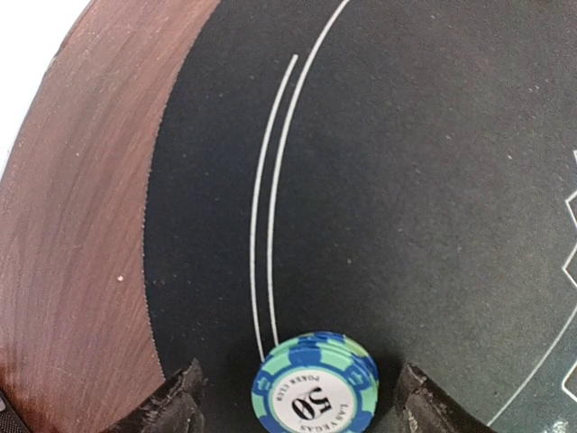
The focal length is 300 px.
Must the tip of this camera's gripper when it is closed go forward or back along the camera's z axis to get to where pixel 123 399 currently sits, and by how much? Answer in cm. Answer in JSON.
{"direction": "forward", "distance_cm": 2.2}

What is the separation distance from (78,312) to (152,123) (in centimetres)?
9.8

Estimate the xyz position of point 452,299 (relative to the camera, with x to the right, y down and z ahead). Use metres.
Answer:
(0.053, 0.025, 0.092)

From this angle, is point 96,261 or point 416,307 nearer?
point 416,307

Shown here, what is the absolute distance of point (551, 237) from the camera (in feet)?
0.282

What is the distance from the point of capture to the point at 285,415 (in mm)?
86

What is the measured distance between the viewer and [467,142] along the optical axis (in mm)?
92

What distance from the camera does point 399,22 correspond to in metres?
0.096

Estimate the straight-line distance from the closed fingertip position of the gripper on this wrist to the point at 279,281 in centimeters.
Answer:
3.6

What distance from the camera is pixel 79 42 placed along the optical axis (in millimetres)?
125

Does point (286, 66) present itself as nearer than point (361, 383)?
No

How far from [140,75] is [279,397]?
5.63 inches

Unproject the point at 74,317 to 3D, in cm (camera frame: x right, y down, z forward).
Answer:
(-11.2, 4.6, 12.0)

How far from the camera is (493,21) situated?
89 mm

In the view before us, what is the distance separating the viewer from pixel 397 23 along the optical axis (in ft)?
0.314

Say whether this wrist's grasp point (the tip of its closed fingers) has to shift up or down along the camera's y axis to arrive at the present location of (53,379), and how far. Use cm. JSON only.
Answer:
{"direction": "down", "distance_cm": 3.8}

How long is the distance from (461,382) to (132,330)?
134 mm

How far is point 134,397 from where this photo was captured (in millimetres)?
114

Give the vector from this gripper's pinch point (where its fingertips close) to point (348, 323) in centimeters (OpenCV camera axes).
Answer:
(1.6, -2.0, 0.5)

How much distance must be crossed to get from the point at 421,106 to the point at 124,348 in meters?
0.156

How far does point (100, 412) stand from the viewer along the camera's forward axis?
118 mm

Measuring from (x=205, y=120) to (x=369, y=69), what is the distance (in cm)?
6.4

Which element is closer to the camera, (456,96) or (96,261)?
(456,96)

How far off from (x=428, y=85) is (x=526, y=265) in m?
0.074

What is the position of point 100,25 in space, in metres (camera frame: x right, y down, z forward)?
(-0.112, -0.114, 0.122)
